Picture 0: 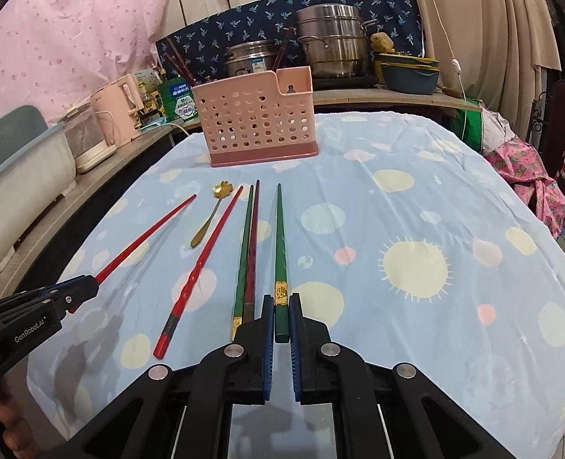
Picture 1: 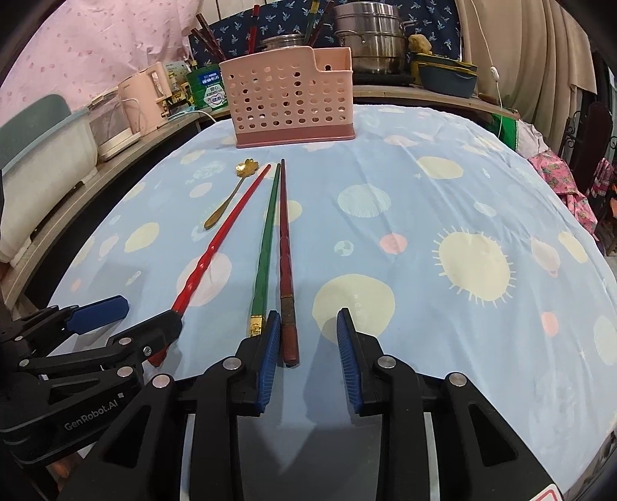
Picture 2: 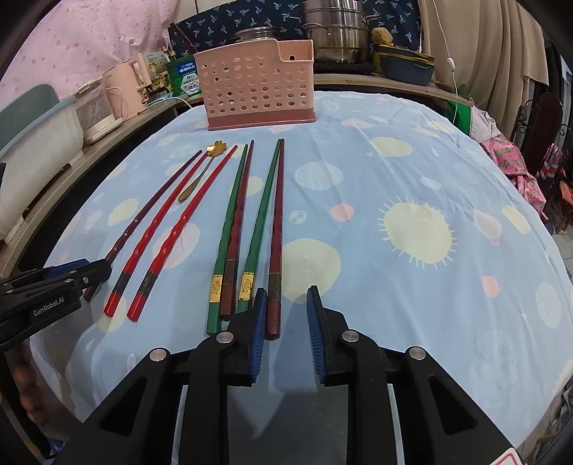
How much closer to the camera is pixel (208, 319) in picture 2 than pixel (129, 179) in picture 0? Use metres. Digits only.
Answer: 0.526
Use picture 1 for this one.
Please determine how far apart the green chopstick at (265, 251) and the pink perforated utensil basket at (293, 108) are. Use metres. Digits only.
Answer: 0.234
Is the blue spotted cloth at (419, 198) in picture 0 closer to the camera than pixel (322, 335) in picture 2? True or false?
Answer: False
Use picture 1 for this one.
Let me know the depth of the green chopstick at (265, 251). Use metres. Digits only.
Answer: 0.167
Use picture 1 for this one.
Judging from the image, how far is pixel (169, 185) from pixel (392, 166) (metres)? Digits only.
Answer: 0.292
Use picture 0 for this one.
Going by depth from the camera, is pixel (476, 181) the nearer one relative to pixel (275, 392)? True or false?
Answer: False
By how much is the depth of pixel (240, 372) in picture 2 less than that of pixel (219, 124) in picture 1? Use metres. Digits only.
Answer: 0.430
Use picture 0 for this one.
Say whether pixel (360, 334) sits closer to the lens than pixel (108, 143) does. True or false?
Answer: True
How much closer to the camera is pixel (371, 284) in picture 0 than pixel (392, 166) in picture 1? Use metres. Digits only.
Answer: 0.055
